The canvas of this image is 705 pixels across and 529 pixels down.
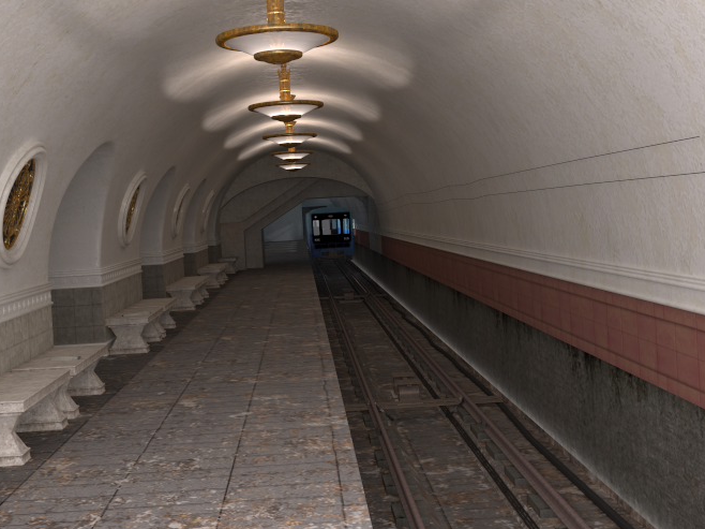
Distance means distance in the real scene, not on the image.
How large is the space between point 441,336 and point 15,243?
41.1 ft

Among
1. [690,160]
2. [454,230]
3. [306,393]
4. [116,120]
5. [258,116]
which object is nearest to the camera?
[690,160]

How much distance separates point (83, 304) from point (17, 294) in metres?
3.98

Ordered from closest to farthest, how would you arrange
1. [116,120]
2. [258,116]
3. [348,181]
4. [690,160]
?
[690,160]
[116,120]
[258,116]
[348,181]

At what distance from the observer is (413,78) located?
12319 mm

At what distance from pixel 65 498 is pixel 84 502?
0.65 feet

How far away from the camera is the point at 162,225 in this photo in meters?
19.1

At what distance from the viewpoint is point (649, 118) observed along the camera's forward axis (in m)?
6.76

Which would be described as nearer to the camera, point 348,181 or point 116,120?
point 116,120

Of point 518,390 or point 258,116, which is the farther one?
point 258,116

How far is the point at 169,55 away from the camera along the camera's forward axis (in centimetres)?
1047

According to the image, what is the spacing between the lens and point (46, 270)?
10350 millimetres

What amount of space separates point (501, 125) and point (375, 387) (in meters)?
6.13

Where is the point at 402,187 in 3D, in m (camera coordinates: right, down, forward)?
(1.20, -1.87, 22.95)

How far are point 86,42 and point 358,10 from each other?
3001 mm

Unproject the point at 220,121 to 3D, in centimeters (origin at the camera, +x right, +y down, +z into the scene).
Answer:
(-249, -269, 1773)

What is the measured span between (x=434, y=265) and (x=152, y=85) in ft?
32.6

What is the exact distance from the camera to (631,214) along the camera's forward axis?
7845 millimetres

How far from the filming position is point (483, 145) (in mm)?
12181

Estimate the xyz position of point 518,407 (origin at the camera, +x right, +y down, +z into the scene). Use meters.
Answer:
(2.29, 1.97, 13.34)

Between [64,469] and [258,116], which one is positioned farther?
[258,116]

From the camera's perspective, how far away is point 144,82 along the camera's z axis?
10.8 meters

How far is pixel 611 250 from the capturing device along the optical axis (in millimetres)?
8539
